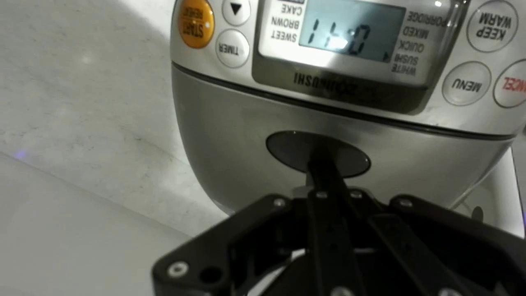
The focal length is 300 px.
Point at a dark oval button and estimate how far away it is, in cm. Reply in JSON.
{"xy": [288, 149], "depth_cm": 17.6}
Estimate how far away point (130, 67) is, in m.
0.484
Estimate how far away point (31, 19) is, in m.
0.455
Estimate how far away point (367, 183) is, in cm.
17.8
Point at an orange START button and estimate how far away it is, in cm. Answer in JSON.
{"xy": [196, 23], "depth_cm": 15.5}
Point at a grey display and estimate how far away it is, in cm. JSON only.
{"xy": [351, 26], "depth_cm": 13.9}
